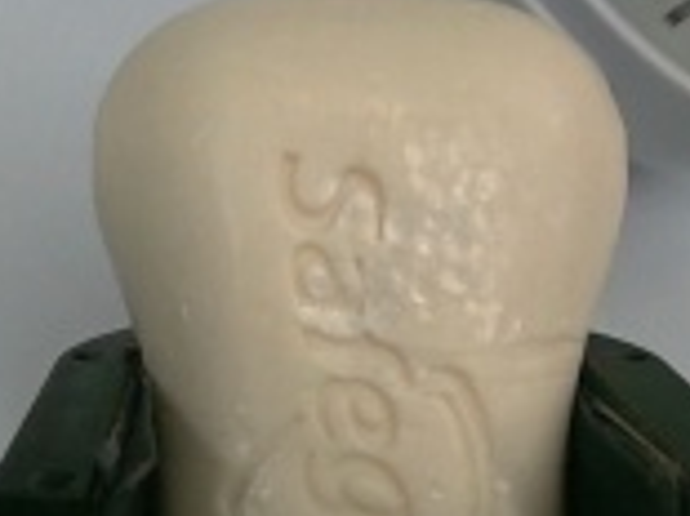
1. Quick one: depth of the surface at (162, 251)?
8.2 centimetres
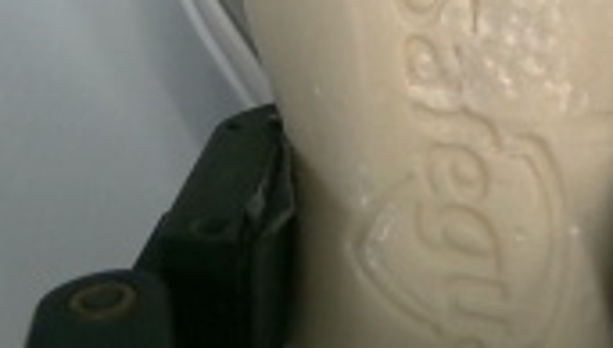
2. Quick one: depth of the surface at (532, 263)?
8.0 centimetres
